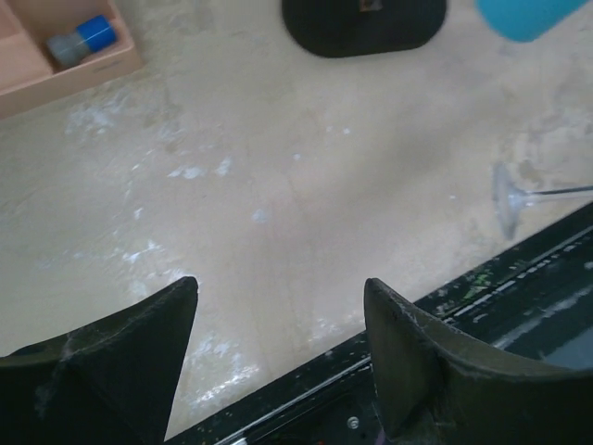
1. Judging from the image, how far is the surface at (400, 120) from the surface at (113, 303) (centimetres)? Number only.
40.7
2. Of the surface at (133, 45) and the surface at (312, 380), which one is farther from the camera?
surface at (312, 380)
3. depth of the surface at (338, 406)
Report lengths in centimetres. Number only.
42.2
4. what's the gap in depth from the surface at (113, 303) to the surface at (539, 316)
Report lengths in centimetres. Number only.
9.4
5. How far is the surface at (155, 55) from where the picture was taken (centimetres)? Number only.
41.1
